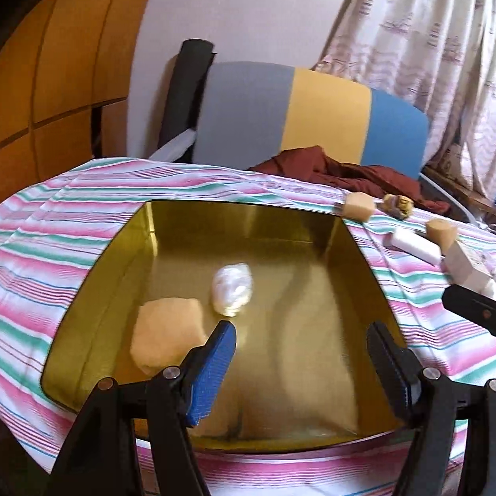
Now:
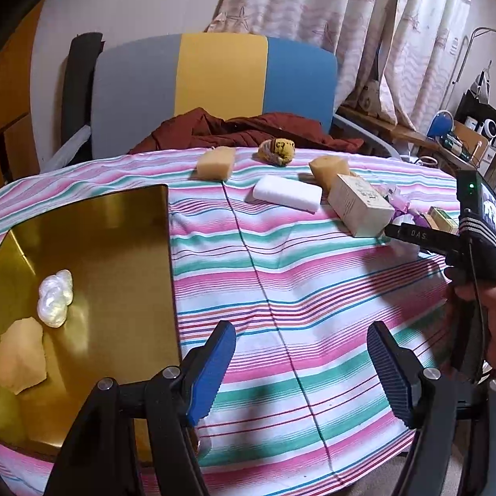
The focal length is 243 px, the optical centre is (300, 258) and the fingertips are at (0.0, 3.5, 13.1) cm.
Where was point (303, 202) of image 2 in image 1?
[429, 256]
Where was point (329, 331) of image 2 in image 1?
[456, 353]
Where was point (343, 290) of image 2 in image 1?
[461, 326]
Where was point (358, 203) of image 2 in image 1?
[467, 265]
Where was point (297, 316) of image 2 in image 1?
[434, 340]
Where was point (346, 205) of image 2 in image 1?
[457, 265]
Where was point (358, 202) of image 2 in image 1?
[467, 264]
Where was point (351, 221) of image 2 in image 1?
[458, 276]
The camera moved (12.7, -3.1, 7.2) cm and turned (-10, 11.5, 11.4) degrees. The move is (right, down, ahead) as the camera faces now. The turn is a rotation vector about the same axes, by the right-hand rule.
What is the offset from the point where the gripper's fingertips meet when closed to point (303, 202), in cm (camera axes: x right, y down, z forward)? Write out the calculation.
In image 1: (429, 256)
Lens distortion: too large to triangulate
Depth by eye ≈ 33.4 cm
Right of the camera ≈ 0.5 cm
Down from the camera ≈ -7.9 cm
Offset = (right, down, depth) - fingertips = (0.5, -7.9, 33.4) - (0.0, 3.5, 13.1) = (0.5, -11.4, 20.3) cm
Is that point where the fingertips would close? no
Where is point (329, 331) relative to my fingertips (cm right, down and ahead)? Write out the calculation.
In image 1: (456, 353)
Lens distortion: too large to triangulate
Depth by eye ≈ 21.4 cm
Right of the camera ≈ 2.6 cm
Down from the camera ≈ 6.6 cm
Offset = (right, down, depth) - fingertips = (2.6, 6.6, 21.4) - (0.0, 3.5, 13.1) = (2.6, 3.1, 8.3) cm
Is that point where the fingertips would close? no
